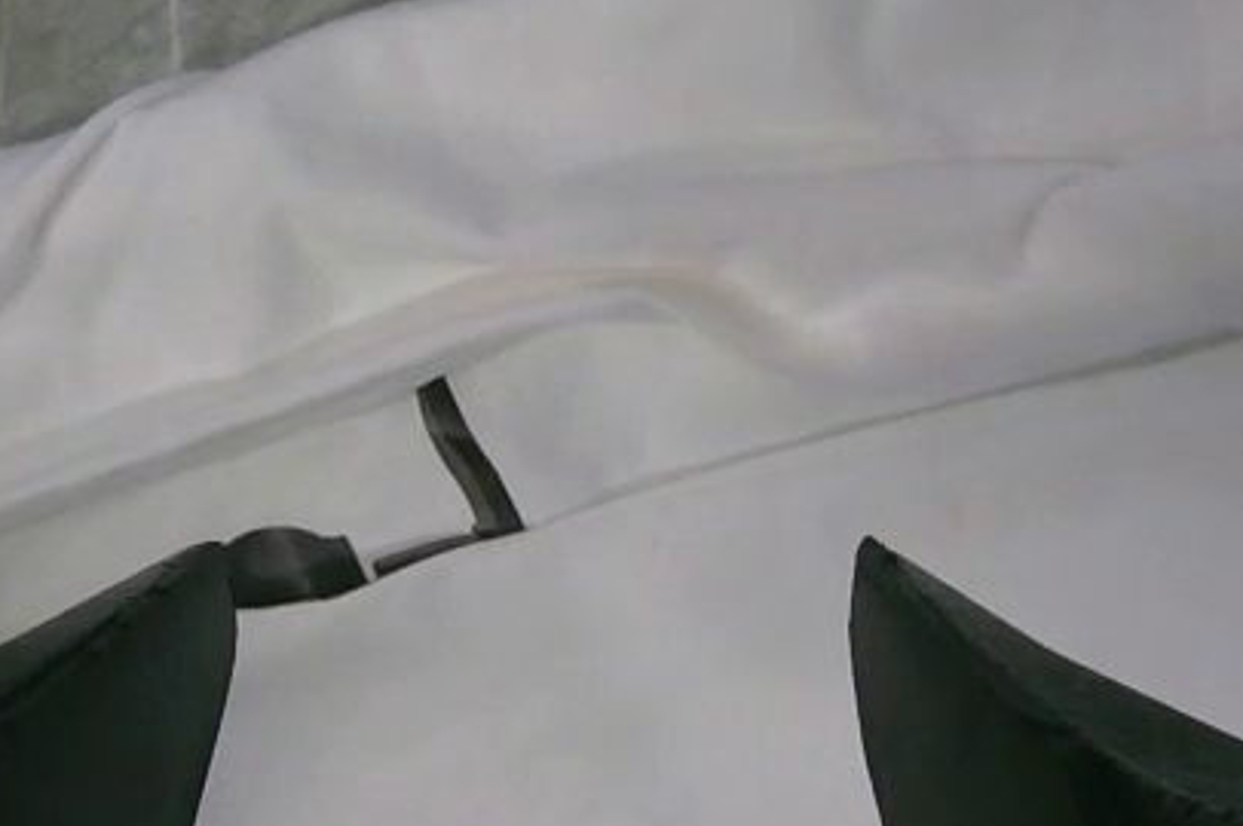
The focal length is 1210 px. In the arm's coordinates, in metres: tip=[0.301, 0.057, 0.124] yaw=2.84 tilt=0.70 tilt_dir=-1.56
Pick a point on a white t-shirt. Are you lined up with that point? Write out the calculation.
White t-shirt: pixel (800, 249)
Going straight down, the gripper lands at: (694, 398)
Gap right in the image ≈ 0.022 m
Gap up in the image ≈ 0.032 m
Image right, in the arm's axes = (cos(yaw), sin(yaw)) = (cos(2.84), sin(2.84)) = (-0.955, 0.297)
Image up, in the arm's axes = (-sin(yaw), cos(yaw)) = (-0.297, -0.955)
Move = gap right × image right + gap up × image up = 0.022 × (-0.955, 0.297) + 0.032 × (-0.297, -0.955) = (-0.031, -0.024) m
Target = tip + move = (0.301, 0.057) + (-0.031, -0.024) = (0.270, 0.033) m
Length of the move = √((-0.031)² + (-0.024)²) = 0.039 m
Lined up (within 0.02 m)? 0.039 ≥ 0.02, so no
